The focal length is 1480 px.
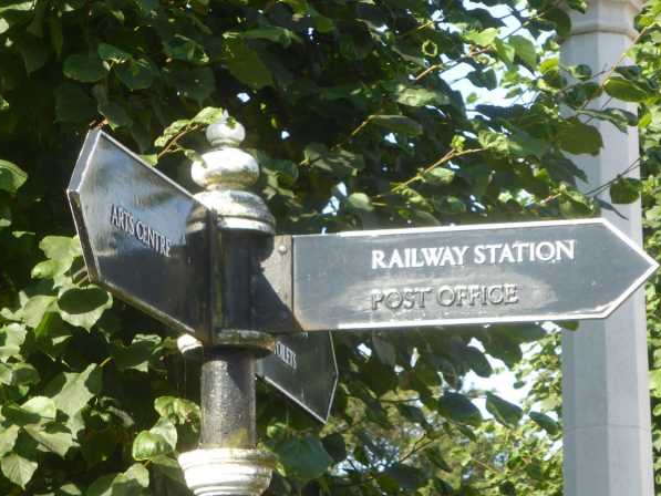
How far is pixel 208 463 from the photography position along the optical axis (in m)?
2.21

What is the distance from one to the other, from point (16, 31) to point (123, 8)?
285mm

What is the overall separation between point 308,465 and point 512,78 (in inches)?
69.5

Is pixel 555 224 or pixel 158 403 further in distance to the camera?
pixel 158 403

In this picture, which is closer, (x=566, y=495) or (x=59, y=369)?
(x=59, y=369)

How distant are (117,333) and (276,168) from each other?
576 millimetres

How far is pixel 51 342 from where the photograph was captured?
331 centimetres

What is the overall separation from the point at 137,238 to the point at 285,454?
4.37ft

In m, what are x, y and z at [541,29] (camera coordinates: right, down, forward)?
(0.67, -0.69, 4.67)

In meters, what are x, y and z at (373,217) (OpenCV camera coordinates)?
(0.11, -0.08, 3.83)

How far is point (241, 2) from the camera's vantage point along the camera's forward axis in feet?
13.2

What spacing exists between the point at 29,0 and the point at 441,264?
1501mm

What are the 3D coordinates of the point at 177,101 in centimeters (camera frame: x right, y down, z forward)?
(-41, -39, 395)

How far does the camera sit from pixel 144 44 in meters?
3.72

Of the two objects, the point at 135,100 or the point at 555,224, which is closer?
the point at 555,224

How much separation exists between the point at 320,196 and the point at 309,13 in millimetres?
525

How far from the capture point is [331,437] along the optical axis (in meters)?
4.02

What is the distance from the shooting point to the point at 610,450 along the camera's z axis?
572 cm

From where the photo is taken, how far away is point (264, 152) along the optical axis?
13.1ft

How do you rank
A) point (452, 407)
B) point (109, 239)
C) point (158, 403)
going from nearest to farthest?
point (109, 239) → point (158, 403) → point (452, 407)

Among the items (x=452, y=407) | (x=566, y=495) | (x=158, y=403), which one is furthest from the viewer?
(x=566, y=495)

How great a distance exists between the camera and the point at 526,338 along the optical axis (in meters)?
4.16

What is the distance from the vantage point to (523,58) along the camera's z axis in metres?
3.88
